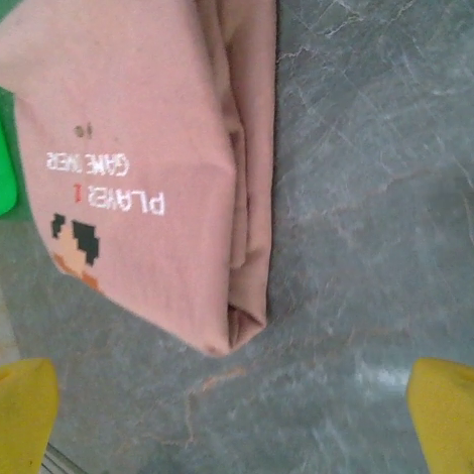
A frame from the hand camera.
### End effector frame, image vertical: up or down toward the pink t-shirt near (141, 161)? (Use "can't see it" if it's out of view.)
Up

